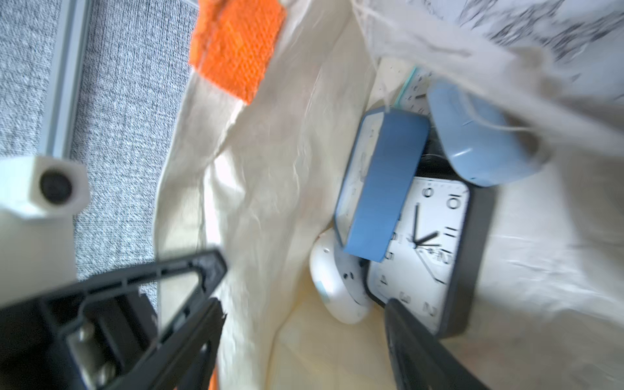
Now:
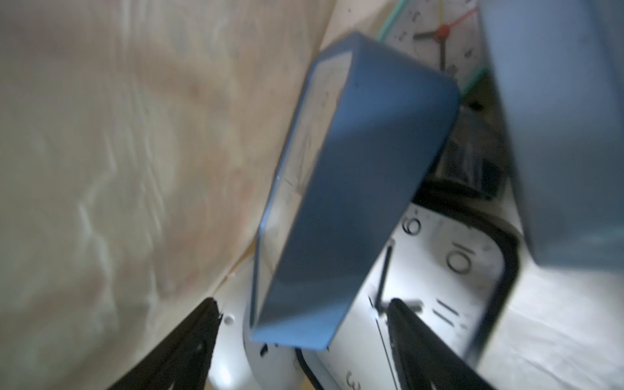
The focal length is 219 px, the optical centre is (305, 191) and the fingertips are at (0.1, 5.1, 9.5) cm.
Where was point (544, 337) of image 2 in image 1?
[518, 246]
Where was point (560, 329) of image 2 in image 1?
[525, 238]
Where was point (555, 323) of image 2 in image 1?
[522, 236]
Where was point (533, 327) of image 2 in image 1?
[512, 242]
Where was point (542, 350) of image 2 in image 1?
[517, 253]
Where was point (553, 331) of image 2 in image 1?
[522, 241]
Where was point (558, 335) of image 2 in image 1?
[525, 242]
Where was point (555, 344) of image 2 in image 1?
[524, 248]
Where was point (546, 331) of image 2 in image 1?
[519, 242]
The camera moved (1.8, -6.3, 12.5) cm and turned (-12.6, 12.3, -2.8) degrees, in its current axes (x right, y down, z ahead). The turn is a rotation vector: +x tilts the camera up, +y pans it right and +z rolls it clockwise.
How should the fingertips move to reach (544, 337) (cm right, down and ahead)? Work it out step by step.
Match in image 1: (518, 246)
Lens distortion: small
Without the rotation = (518, 246) rotated by (12.6, -12.3, 2.8) degrees = (436, 200)
Parallax in y = 200 - 337 = -137 px
Pixels from centre = 200 - 191 = 9 px
Depth = (focal length · move down - pixels from centre · move ahead) / parallax = (219 · (-6.3) - 9 · 12.5) / (-137) = (-1379.7 - 112.5) / (-137) = -1492.2 / (-137) = 10.9 cm
Right of the camera ≈ 12.0 cm
Down from the camera ≈ 6.8 cm
From the fingertips = (right, down, depth) - fingertips = (12.0, 6.8, 10.9) - (0.1, 5.1, 9.5) = (11.9, 1.7, 1.4) cm
Between the fingers? no
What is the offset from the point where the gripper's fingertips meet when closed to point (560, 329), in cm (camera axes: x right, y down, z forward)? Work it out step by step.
Match in image 1: (525, 238)
Lens distortion: small
Without the rotation = (525, 238) rotated by (12.6, -12.3, 2.8) degrees = (442, 193)
Parallax in y = 193 - 329 = -136 px
Pixels from centre = 193 - 191 = 2 px
Depth = (focal length · move down - pixels from centre · move ahead) / parallax = (219 · (-6.3) - 2 · 12.5) / (-136) = (-1379.7 - 25) / (-136) = -1404.7 / (-136) = 10.3 cm
Right of the camera ≈ 12.0 cm
Down from the camera ≈ 6.1 cm
From the fingertips = (right, down, depth) - fingertips = (12.0, 6.1, 10.3) - (0.1, 5.1, 9.5) = (11.9, 1.0, 0.8) cm
Between the fingers? no
